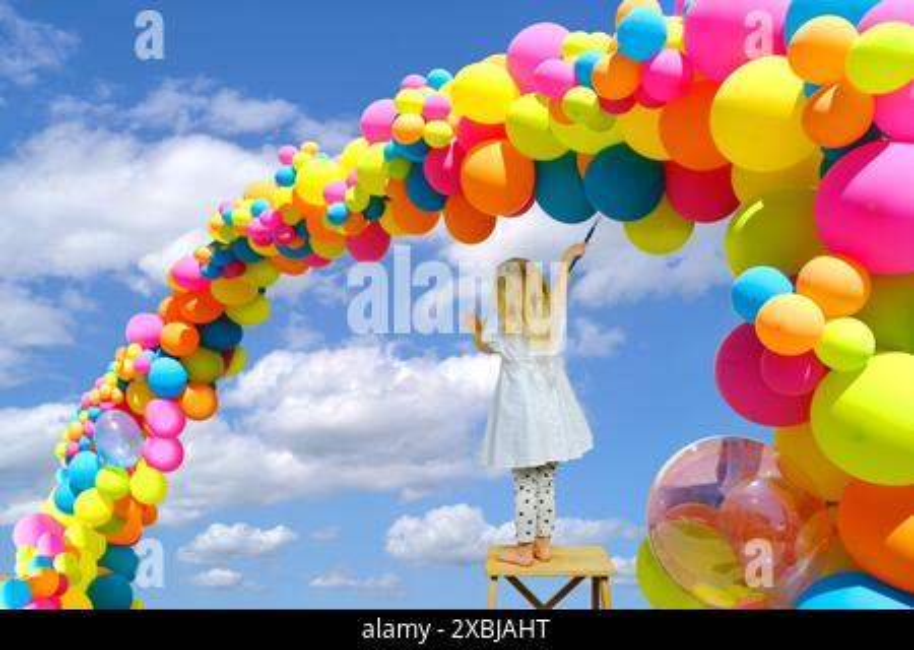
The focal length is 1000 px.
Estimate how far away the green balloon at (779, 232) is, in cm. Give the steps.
Edge pixels: (723, 245), (821, 245)
Physical size ≈ 22.7 cm
Size in the image = 821 − 723 = 98 px
Distance = focal length × physical size / size in the image = 1000 × 22.7 / 98 = 231.6 cm
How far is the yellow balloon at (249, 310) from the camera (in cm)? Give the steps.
Edge pixels: (231, 320), (270, 303)
Physical size ≈ 20.5 cm
Size in the image = √((270 − 231)² + (320 − 303)²) = 43 px
Distance = focal length × physical size / size in the image = 1000 × 20.5 / 43 = 476.7 cm
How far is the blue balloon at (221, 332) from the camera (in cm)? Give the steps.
Edge pixels: (200, 332), (242, 332)
Physical size ≈ 20.6 cm
Size in the image = 242 − 200 = 42 px
Distance = focal length × physical size / size in the image = 1000 × 20.6 / 42 = 490.5 cm
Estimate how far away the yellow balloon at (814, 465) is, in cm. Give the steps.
Edge pixels: (780, 428), (837, 502)
Physical size ≈ 22.0 cm
Size in the image = √((837 − 780)² + (502 − 428)²) = 93 px
Distance = focal length × physical size / size in the image = 1000 × 22.0 / 93 = 236.6 cm
